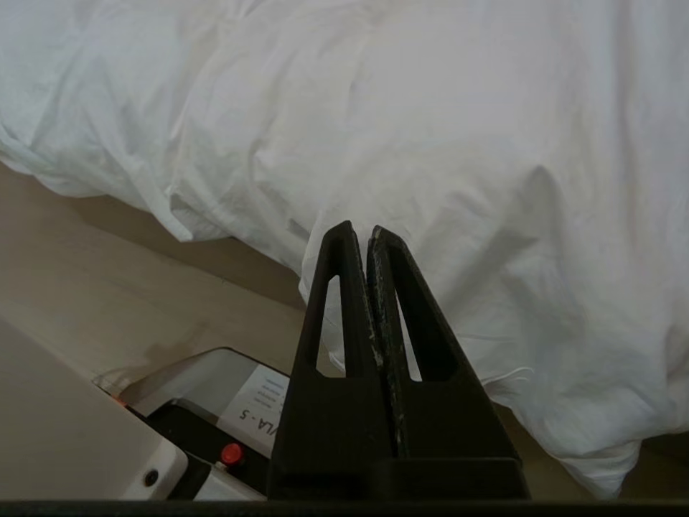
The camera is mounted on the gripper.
Let me know the depth of the point at [114, 284].
Its depth is about 118.3cm.
Let me know whether the point at [183, 421] is farther from the camera than 200cm. (Y/N)
N.
I need to know which is nearer the camera, the point at [204, 169] or the point at [118, 345].
The point at [204, 169] is the nearer one.
Give me the range from the camera to the point at [665, 327].
29.0cm.
Estimate how far from the lens the point at [542, 241] is.
Around 32.1cm.
How far does the camera sit from the point at [558, 23]?
Estimated at 33.8cm.
How far does the point at [118, 345] sit from the point at [665, 327]?
Just about 108.0cm.
